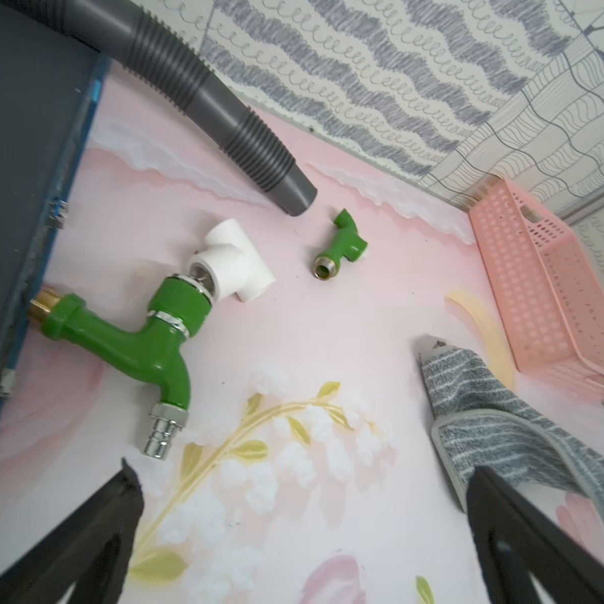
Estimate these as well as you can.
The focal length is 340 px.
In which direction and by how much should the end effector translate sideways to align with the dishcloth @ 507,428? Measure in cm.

20.5 centimeters right

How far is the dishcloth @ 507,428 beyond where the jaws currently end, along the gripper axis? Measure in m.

0.186 meters

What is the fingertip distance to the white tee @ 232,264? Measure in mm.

194 millimeters

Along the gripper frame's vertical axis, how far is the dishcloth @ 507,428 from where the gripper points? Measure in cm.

18.0 centimeters down

